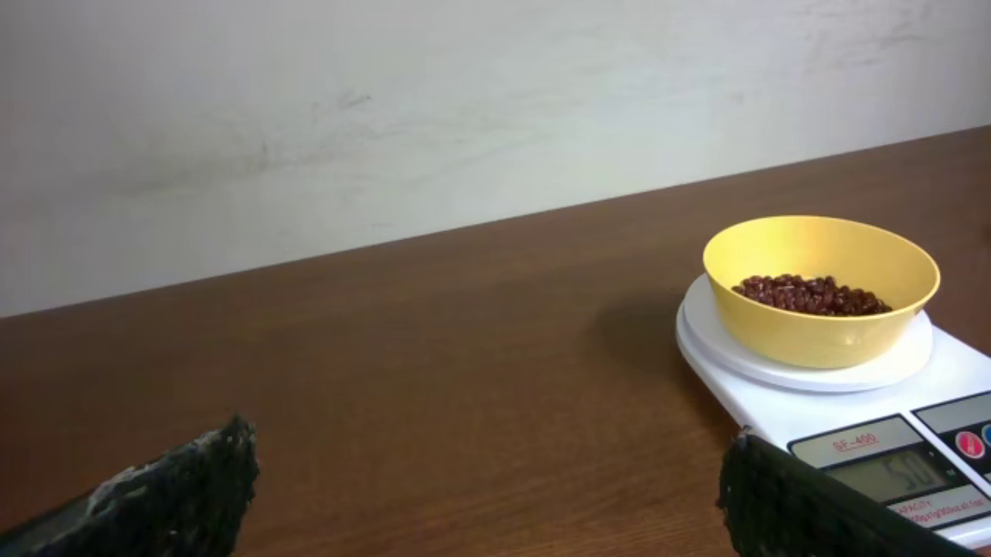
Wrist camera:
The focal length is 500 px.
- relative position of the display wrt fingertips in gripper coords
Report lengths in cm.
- Right: 19.5 centimeters, down: 12.4 centimeters, forward: 10.7 centimeters.
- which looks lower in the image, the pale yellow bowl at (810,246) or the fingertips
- The fingertips.
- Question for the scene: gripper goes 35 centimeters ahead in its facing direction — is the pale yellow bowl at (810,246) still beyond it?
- No.
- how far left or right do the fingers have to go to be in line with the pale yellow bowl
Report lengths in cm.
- Right: 22.7 centimeters.
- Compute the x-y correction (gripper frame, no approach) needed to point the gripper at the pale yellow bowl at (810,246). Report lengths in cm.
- Right: 22.7 centimeters, down: 6.5 centimeters.
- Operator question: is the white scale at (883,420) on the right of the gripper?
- Yes.
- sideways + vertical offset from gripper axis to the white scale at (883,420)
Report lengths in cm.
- Right: 21.1 centimeters, down: 11.5 centimeters.
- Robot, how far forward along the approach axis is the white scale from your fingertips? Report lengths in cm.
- ~13.9 centimeters.
